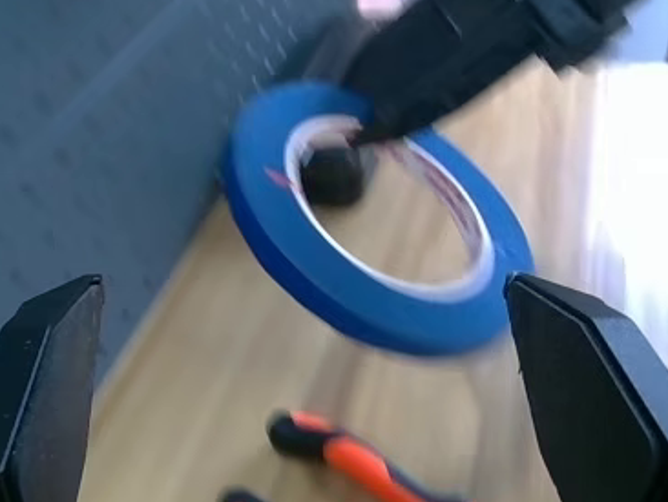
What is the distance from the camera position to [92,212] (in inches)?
12.78

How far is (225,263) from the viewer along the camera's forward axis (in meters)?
0.42

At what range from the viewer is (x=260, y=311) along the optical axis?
0.39m

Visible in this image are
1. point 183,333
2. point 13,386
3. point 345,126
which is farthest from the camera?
point 183,333

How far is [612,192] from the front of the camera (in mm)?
457

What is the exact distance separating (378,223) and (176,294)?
132 millimetres

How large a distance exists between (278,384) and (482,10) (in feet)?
0.64

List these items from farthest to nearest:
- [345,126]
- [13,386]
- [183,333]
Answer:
[183,333], [345,126], [13,386]

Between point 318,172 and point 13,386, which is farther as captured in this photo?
point 318,172

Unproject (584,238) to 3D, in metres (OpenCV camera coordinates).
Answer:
(0.144, -0.007, 0.424)

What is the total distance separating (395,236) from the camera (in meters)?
0.44

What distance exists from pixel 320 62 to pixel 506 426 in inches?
13.18

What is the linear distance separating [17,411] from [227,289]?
323mm

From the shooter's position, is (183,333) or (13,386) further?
(183,333)

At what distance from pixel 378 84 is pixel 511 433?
0.16 metres

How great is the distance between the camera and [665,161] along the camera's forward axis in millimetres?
481

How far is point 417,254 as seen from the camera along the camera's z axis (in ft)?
1.39

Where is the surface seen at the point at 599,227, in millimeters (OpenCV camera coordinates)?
(154, -13, 431)

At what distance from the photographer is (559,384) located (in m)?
0.11

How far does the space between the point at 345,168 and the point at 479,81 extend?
201 millimetres

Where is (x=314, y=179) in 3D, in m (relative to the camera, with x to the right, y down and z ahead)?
(-0.013, -0.045, 0.460)

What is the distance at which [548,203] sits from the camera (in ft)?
1.48

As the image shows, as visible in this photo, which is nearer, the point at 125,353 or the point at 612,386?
the point at 612,386
